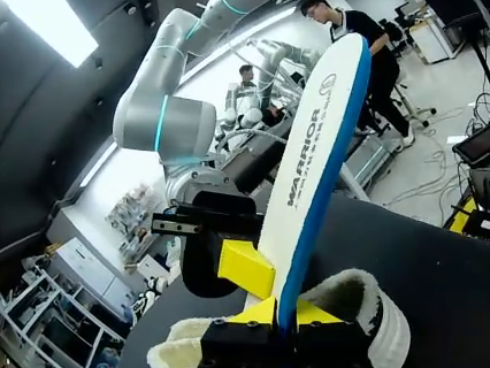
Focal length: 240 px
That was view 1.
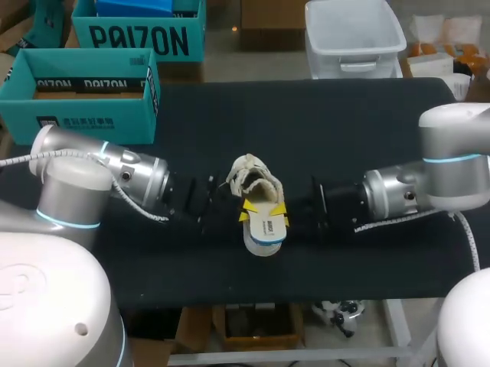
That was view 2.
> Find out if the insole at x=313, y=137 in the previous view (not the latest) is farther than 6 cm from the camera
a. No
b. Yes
b
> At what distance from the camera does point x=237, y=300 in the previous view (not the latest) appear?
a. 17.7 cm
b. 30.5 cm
b
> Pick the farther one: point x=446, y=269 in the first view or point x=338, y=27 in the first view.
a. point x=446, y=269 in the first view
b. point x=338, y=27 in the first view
b
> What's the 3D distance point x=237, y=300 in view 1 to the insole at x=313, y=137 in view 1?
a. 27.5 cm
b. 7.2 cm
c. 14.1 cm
a
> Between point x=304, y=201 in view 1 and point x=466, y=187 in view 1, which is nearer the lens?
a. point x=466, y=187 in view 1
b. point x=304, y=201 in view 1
b
